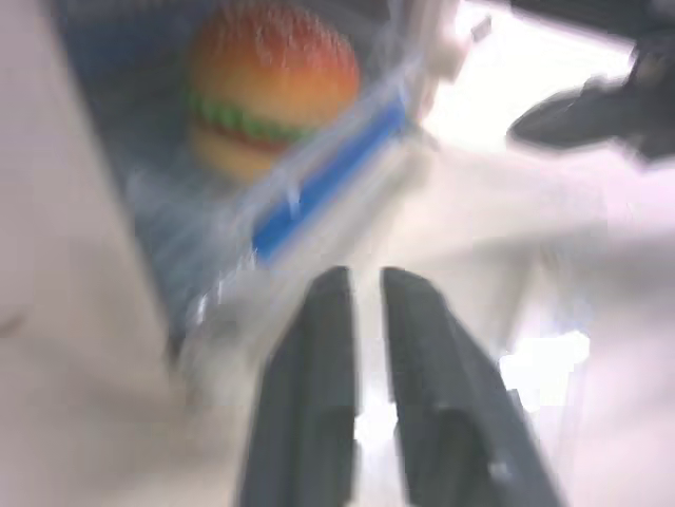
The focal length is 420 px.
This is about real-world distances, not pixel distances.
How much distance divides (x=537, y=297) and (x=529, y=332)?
2.6cm

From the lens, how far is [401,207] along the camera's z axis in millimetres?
269

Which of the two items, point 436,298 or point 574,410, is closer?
point 436,298

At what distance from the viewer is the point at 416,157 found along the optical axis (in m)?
0.302

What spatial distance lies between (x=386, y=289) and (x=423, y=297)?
0.42 inches

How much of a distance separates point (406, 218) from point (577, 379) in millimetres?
128

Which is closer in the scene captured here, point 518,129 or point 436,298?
point 436,298

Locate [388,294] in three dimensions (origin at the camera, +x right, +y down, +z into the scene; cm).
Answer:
(1.0, 0.8, 8.3)

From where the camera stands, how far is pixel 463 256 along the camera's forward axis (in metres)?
0.249

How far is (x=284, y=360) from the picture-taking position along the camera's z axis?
0.067 m

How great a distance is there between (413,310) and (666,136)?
0.188 metres

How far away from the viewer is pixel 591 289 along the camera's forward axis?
0.234 metres

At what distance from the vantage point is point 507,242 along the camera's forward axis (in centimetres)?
25.9

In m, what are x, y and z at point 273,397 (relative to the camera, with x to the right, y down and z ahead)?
(-0.010, 0.022, 0.063)

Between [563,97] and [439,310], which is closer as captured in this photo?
[439,310]

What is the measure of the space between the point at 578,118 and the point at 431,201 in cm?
10.1

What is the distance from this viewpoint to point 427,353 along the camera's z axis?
2.57 inches

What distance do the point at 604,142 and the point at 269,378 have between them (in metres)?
0.207

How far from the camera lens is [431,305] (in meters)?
0.076

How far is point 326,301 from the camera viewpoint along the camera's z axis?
0.077m

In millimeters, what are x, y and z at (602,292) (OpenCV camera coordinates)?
(150, 21, 233)
